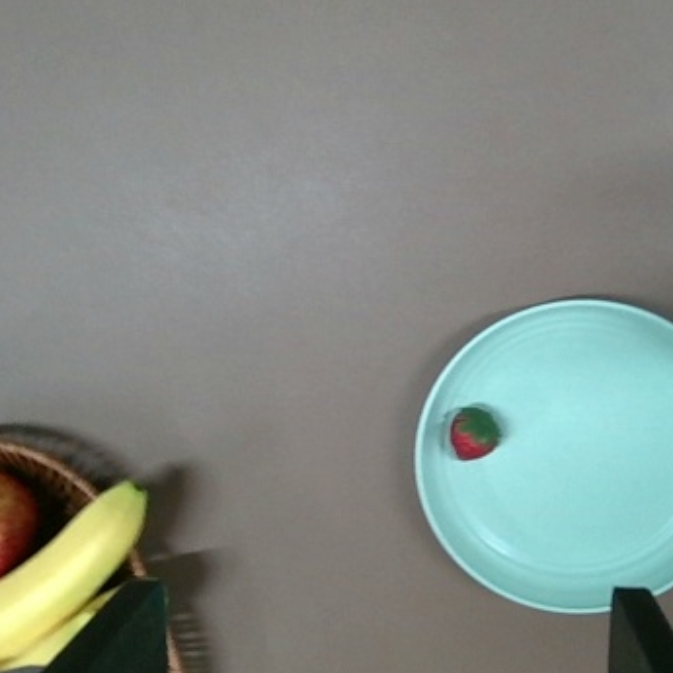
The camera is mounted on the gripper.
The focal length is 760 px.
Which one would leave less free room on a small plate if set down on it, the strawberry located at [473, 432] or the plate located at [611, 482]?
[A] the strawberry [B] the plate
B
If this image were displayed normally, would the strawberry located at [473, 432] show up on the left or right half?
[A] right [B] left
A
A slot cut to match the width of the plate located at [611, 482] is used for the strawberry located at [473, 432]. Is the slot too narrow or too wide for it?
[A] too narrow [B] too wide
B
